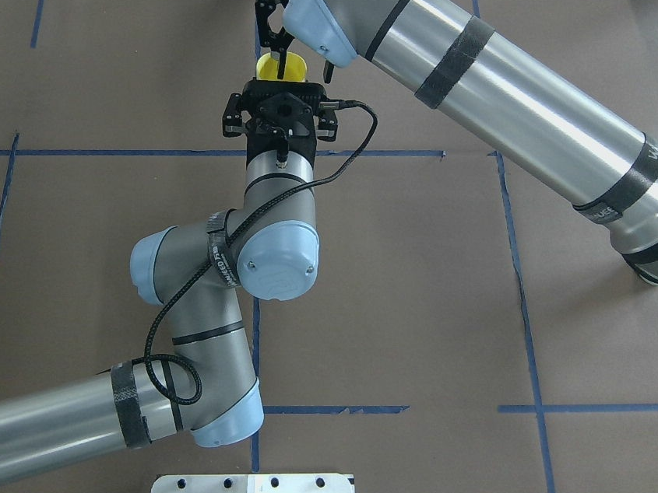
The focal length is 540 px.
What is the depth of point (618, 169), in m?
0.41
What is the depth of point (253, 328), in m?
0.79
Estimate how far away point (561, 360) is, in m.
0.79
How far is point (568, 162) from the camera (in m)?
0.43
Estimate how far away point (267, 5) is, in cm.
60.2
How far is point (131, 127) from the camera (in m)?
0.92
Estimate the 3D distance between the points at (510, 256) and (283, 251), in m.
0.50
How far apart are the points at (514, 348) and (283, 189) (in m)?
0.48
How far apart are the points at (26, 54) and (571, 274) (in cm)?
97.8
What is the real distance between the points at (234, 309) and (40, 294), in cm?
40.2
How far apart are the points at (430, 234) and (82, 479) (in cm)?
60.9
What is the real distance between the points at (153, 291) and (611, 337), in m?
0.67
